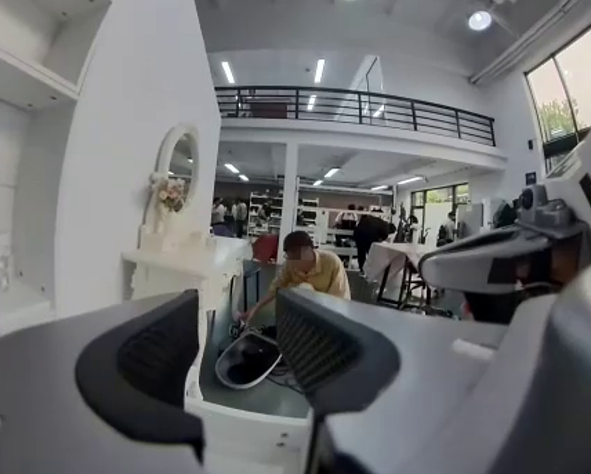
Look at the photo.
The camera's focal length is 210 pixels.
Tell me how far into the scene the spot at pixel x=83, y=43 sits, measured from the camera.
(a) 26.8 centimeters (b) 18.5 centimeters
b
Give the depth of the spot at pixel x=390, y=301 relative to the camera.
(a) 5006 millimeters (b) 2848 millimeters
b
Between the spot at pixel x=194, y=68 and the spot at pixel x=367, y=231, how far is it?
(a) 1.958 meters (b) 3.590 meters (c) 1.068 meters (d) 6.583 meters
b
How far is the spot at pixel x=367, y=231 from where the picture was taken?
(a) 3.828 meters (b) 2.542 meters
a
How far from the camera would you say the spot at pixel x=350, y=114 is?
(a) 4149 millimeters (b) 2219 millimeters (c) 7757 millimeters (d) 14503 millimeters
a
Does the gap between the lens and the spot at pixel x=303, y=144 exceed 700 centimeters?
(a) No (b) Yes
a
